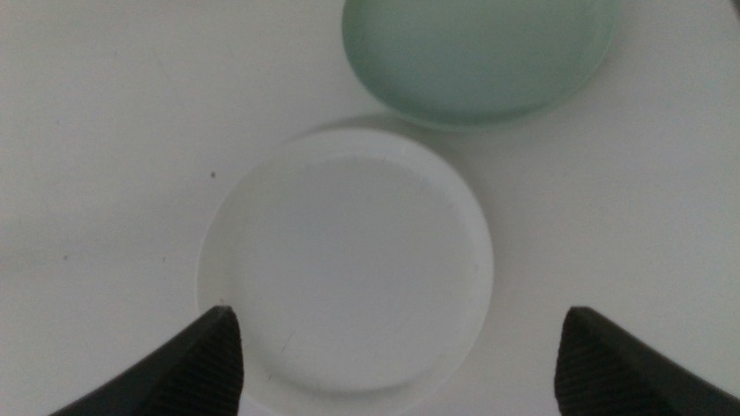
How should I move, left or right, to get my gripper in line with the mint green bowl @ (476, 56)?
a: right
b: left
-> a: right
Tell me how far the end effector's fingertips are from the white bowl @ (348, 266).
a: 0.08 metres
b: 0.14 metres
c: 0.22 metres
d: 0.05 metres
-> c: 0.22 metres
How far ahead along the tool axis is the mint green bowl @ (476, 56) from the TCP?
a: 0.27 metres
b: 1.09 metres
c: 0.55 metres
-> a: 0.27 metres
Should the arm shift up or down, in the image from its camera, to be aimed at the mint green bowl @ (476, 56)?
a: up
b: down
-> a: up
